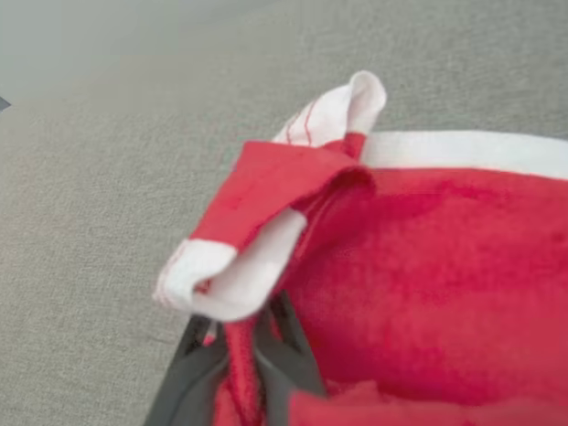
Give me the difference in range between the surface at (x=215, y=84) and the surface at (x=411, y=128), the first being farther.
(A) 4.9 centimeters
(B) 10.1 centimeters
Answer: B
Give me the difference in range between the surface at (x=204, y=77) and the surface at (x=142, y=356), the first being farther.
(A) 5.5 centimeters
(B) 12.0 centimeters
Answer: B
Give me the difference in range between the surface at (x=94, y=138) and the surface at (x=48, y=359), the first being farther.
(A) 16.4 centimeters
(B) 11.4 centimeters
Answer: B
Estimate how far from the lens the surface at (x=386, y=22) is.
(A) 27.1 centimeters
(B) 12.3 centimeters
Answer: A
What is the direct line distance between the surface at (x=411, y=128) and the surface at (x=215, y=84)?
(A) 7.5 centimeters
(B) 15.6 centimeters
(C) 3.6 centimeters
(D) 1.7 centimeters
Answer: B
